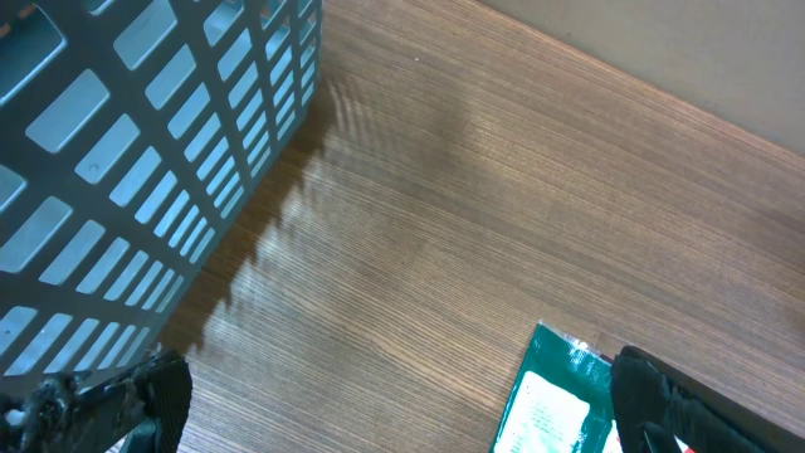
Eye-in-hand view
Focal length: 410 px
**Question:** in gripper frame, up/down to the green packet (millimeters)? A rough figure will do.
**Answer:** 185 down

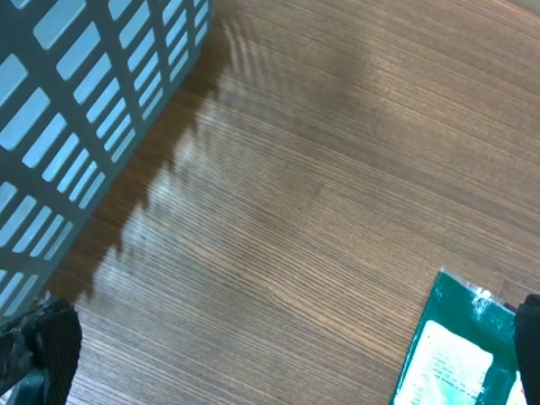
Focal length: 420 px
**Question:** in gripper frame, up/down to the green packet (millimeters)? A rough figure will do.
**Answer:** 185 down

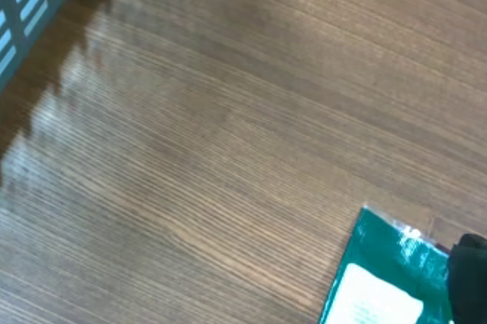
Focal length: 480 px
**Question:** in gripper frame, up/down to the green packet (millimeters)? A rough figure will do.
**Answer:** 185 down

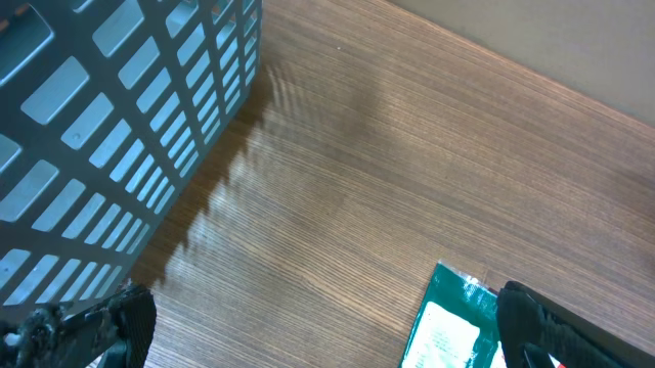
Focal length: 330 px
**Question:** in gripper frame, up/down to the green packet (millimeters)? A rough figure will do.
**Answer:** 187 down

